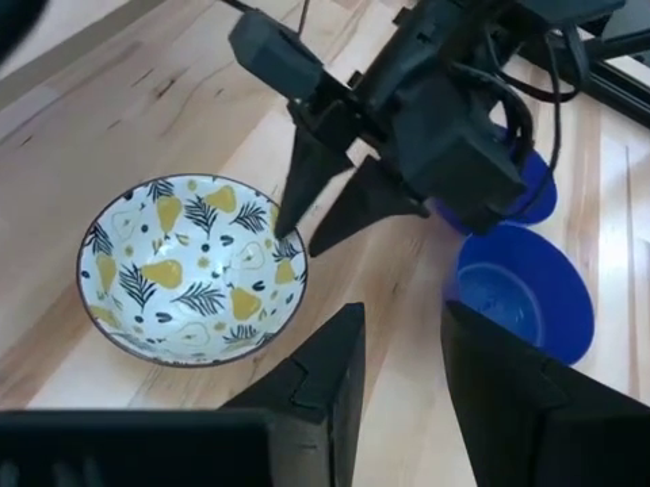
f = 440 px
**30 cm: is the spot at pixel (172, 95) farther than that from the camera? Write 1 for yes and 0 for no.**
1

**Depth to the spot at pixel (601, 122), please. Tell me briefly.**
Roughly 56.8 cm.

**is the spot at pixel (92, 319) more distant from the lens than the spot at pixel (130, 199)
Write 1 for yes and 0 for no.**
0

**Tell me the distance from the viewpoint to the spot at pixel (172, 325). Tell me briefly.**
27.7 cm from the camera.

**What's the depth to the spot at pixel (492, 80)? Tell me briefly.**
20.3 cm.

